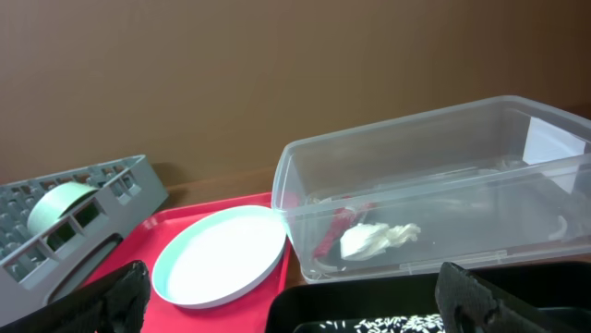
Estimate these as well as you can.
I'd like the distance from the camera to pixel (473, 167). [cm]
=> Approx. 43.3 centimeters.
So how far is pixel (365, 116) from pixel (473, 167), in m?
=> Approx. 0.215 meters.
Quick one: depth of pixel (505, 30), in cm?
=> Approx. 49.5 centimeters.
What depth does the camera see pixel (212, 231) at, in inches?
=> Approx. 18.2 inches.
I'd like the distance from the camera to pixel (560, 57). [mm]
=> Approx. 505 millimeters.
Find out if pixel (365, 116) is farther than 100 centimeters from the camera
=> No.
